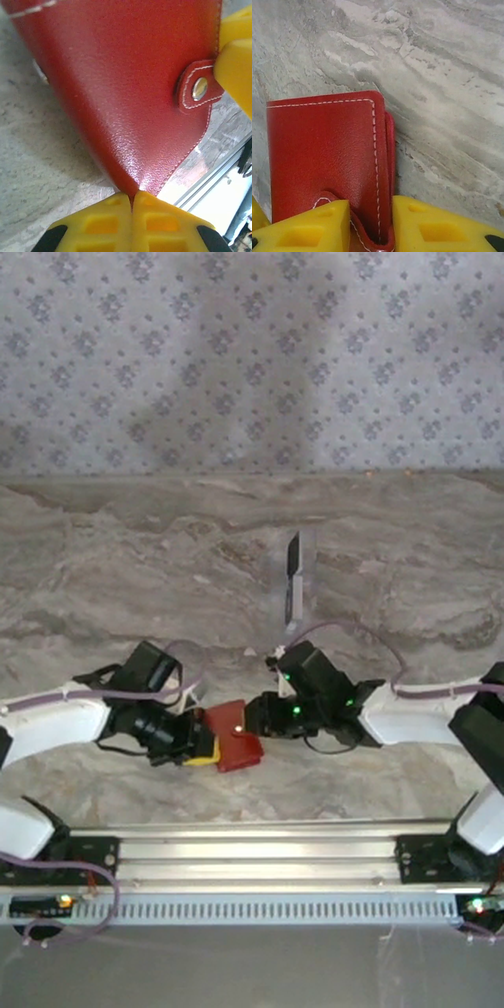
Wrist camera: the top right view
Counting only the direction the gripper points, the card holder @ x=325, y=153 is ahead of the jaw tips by 22 mm.
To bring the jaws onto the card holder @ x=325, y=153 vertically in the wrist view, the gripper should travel 10 mm up.
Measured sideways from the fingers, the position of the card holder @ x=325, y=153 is 19 mm left.
